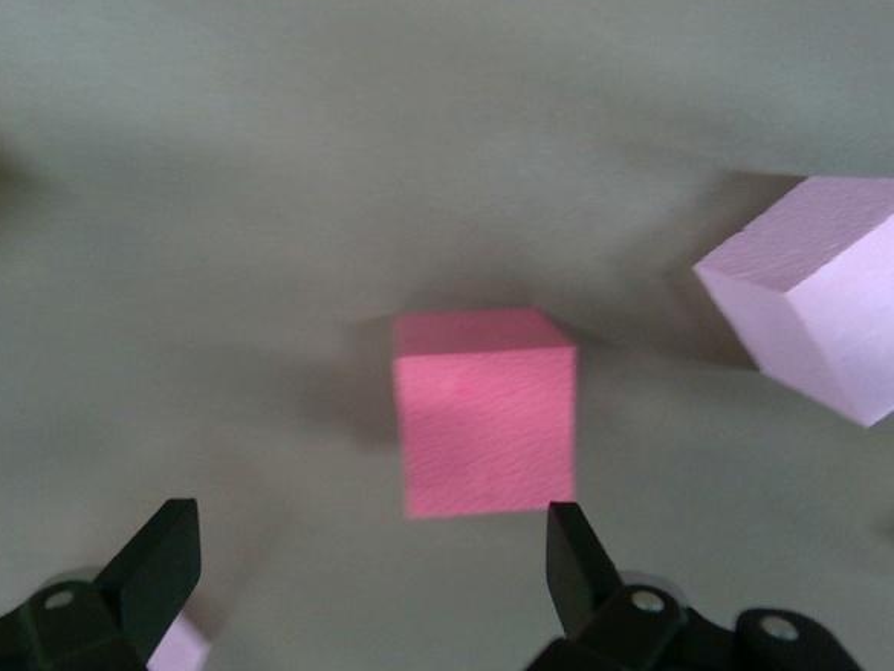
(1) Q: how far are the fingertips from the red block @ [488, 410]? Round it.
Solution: 6 cm.
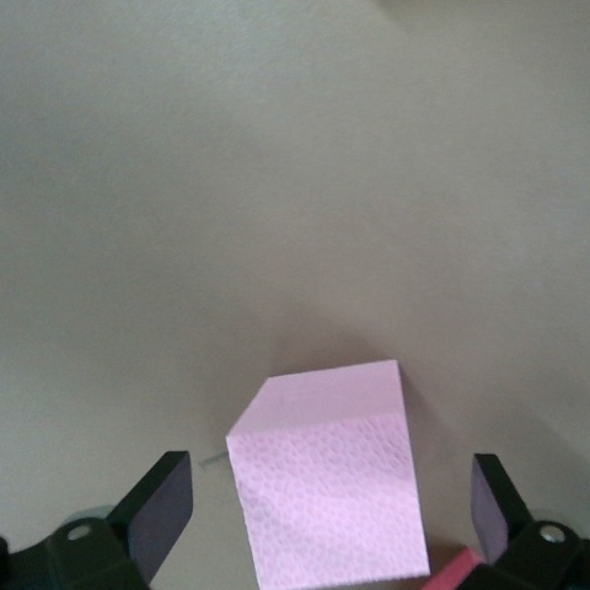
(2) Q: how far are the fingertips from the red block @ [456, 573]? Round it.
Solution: 10 cm.
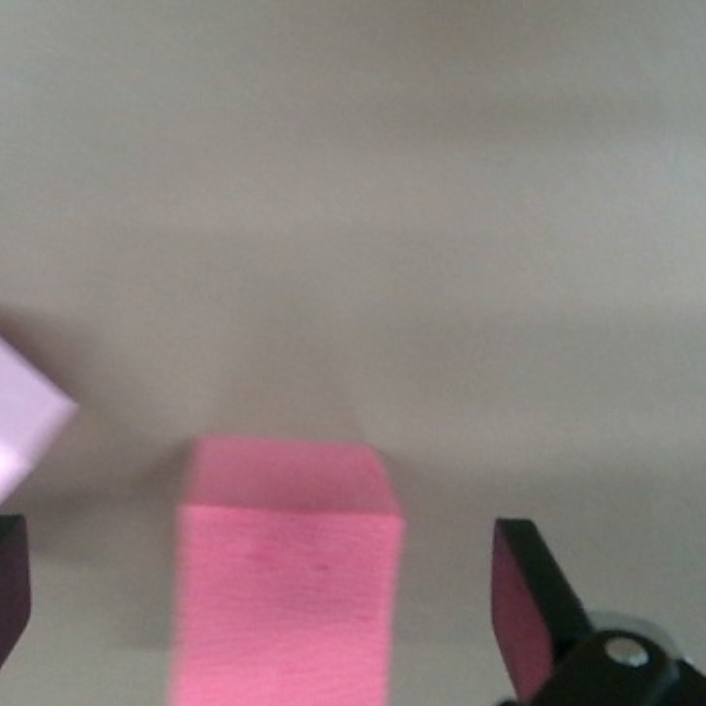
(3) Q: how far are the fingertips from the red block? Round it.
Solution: 4 cm.
